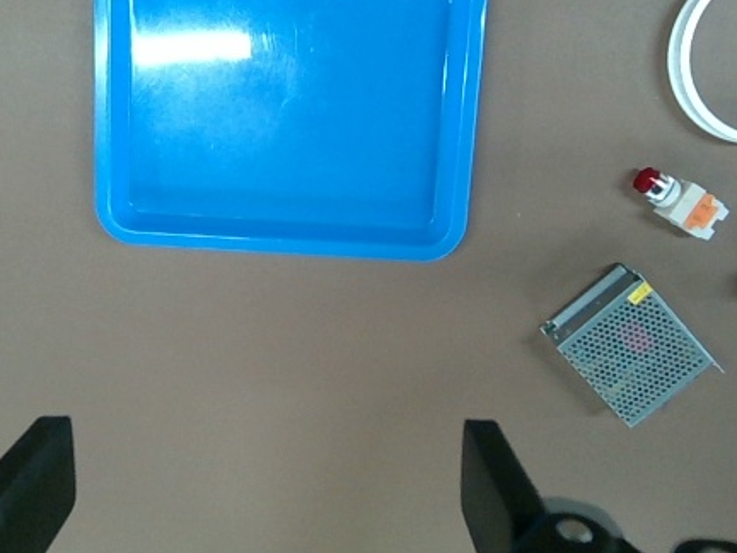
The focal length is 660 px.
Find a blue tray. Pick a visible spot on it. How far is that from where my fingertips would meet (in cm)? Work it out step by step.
Where the fingertips would meet: pixel (267, 457), depth ≈ 16.4 cm
Blue tray: pixel (290, 98), depth ≈ 60.3 cm
Ahead = object depth - fingertip depth = 60.3 - 16.4 = 43.9 cm
Right of the fingertips ≈ -0.6 cm
Down from the fingertips ≈ -16.1 cm
Distance = √(ahead² + right² + down²) = √(43.9² + (-0.6)² + (-16.1)²) = 46.8 cm
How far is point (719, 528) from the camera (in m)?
0.671
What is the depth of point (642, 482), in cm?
66.3
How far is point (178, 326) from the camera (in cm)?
64.4
